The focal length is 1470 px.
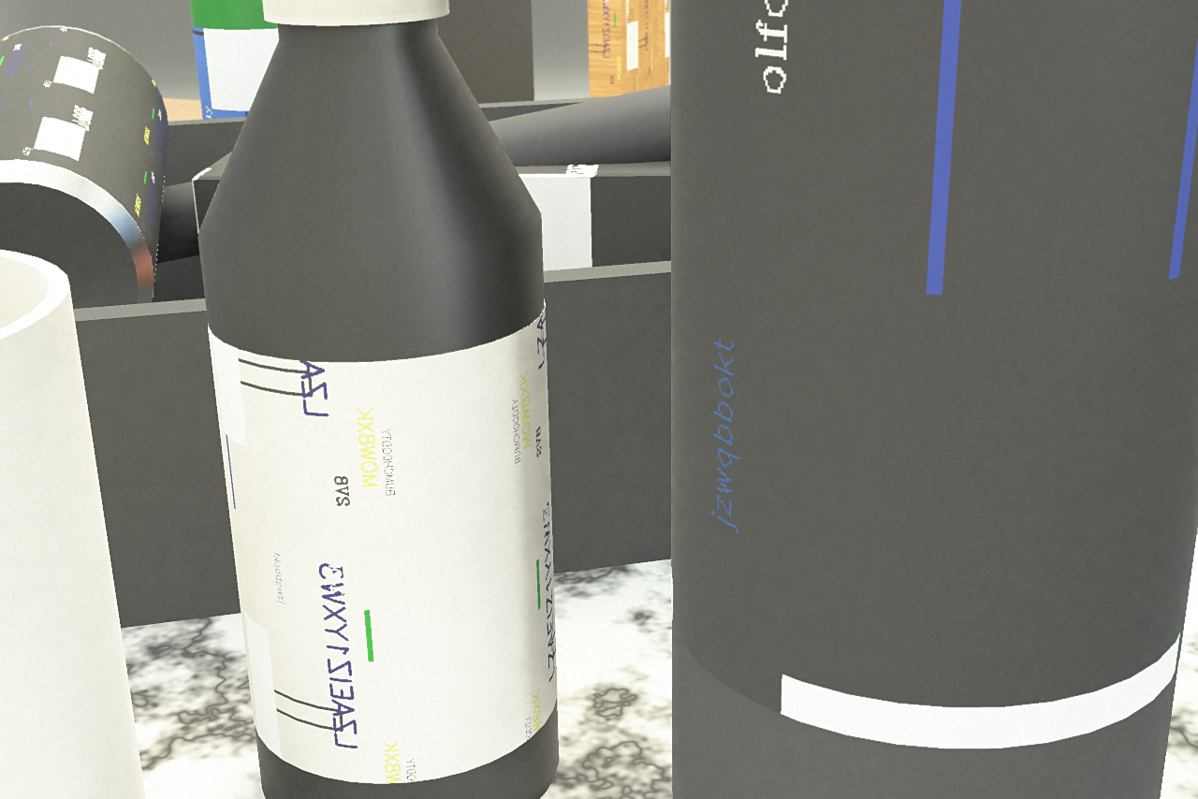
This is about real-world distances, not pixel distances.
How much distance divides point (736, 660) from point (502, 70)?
334.2cm

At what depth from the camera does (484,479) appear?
0.809ft

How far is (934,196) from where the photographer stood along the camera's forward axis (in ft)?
0.638

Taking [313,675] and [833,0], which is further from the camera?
[313,675]

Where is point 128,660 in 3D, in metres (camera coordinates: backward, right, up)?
(-0.330, -0.105, -0.059)

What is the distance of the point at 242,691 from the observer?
31.7 cm

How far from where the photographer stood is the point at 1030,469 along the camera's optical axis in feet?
0.678

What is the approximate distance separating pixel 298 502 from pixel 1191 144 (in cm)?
14.6

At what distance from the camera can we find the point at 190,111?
222.98 inches

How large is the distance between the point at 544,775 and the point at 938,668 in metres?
0.092

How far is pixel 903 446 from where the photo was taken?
208mm

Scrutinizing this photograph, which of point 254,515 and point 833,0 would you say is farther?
point 254,515

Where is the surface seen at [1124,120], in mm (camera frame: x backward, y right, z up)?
(-191, 68, 36)

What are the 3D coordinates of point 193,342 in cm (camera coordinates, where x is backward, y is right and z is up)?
(-32.5, -9.0, 1.3)

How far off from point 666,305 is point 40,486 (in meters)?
0.166

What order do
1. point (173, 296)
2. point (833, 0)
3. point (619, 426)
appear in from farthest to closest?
point (173, 296)
point (619, 426)
point (833, 0)

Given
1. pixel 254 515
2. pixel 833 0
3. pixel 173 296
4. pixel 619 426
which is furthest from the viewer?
pixel 173 296

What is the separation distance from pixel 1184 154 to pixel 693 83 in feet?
0.226

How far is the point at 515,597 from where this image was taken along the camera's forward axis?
0.259 meters

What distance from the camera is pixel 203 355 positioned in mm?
327

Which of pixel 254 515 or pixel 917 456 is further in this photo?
pixel 254 515

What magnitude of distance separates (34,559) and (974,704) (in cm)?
14.3

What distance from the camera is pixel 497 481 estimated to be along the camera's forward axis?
0.249 metres
